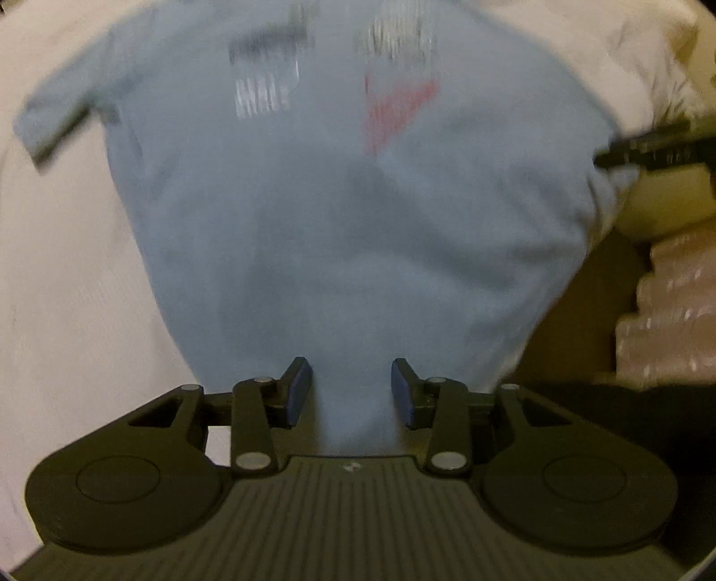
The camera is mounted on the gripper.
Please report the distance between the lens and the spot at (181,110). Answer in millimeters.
about 198 mm
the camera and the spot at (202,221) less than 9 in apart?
yes
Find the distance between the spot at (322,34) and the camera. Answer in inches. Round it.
about 9 in
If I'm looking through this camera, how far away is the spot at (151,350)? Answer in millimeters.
about 165 mm
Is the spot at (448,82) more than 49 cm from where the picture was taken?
no
